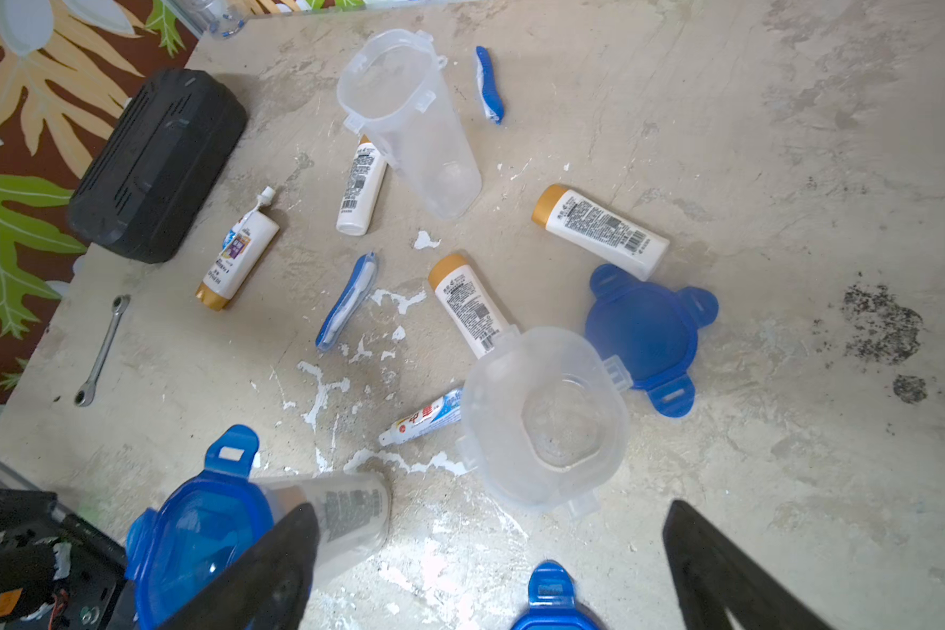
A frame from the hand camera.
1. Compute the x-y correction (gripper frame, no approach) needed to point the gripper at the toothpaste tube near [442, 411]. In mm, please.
42 to the left, 121 down
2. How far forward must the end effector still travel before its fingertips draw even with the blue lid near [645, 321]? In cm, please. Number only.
20.5
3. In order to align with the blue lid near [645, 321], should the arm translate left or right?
right
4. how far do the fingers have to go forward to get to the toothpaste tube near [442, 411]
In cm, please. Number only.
18.6
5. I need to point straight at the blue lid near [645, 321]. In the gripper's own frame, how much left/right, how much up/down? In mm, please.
129 to the right, 48 down
